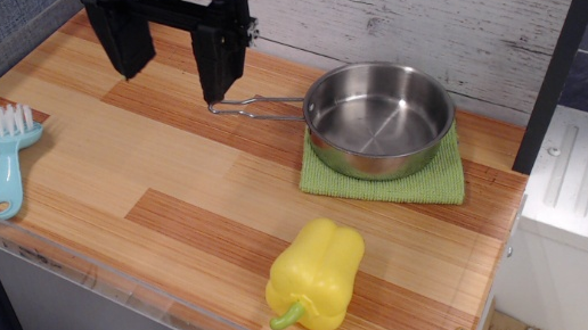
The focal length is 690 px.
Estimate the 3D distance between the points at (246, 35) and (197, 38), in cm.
2.3
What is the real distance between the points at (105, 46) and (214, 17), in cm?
7.5
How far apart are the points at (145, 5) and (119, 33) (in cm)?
2.8
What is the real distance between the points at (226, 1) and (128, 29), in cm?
6.9
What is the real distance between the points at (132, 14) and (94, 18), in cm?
2.0
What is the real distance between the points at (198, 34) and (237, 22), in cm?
1.9
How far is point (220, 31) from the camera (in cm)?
31.5
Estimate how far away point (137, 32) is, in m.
0.37
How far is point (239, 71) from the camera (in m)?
0.36
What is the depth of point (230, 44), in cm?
32.8
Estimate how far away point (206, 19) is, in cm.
31.7
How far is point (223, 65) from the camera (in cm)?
32.9
